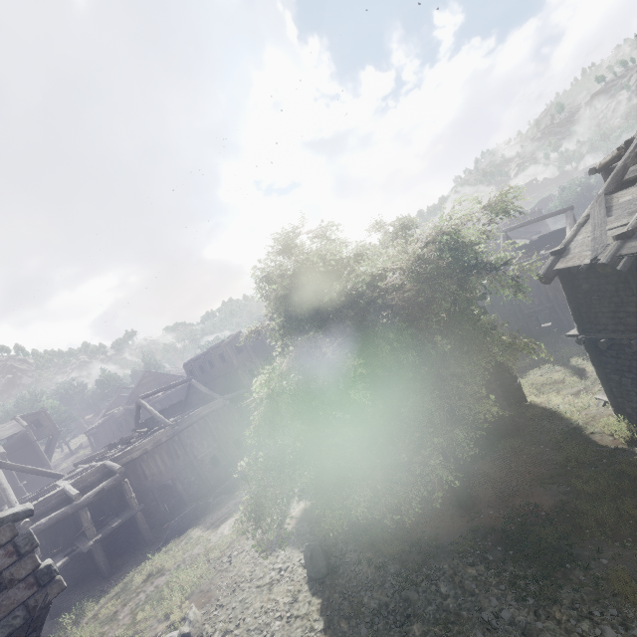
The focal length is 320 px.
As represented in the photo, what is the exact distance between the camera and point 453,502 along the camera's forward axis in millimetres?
11984

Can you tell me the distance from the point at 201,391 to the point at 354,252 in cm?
2498

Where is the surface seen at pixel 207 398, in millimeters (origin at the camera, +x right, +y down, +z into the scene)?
(-10322, 7453, 29625)

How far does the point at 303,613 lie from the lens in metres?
9.91

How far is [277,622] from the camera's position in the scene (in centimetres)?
991

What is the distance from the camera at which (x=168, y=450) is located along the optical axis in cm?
2373

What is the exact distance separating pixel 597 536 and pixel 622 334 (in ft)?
20.3

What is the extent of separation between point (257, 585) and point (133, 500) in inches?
465

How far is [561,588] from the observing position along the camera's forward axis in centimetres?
766

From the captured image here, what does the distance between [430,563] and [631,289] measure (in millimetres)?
10376

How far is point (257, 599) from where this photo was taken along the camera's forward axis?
36.7 ft

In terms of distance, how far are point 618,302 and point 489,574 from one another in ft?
30.1

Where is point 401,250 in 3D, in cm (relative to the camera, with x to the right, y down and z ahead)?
(199, -164, 764)

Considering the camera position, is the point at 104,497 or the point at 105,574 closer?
the point at 105,574

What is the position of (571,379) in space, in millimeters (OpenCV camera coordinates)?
(13955, 3372, 17547)

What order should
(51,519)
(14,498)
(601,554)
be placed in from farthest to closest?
(14,498) → (51,519) → (601,554)

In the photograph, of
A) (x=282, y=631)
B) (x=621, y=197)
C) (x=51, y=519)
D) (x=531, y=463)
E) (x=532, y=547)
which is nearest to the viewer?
(x=532, y=547)

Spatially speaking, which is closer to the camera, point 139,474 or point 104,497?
point 104,497

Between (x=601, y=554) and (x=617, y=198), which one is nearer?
(x=601, y=554)

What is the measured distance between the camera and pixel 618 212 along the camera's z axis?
10.2 m

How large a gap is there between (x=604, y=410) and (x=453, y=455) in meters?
6.66

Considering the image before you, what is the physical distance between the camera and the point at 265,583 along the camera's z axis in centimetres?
1180

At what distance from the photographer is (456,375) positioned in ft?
28.1
